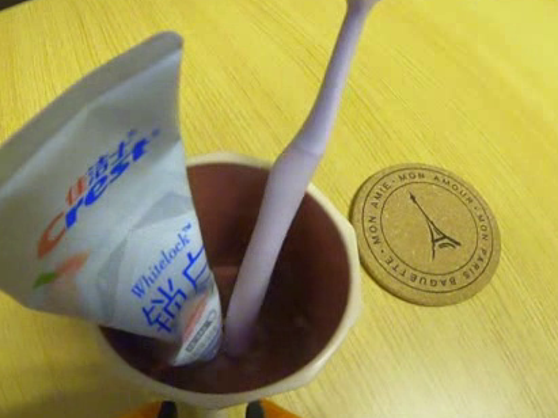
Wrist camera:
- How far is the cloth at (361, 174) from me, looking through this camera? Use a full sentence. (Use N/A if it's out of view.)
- N/A
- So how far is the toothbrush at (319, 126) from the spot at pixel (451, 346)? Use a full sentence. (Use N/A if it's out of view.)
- A straight line from the toothbrush at (319, 126) to the spot at pixel (451, 346) would be 14.9 cm long.
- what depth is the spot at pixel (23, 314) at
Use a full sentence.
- From the viewpoint of this photo, the spot at pixel (23, 314) is 17.8 cm away.
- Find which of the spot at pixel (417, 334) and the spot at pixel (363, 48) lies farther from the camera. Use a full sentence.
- Between the spot at pixel (417, 334) and the spot at pixel (363, 48), the object deeper in the scene is the spot at pixel (363, 48).
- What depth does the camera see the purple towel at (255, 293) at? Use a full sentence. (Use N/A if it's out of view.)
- N/A
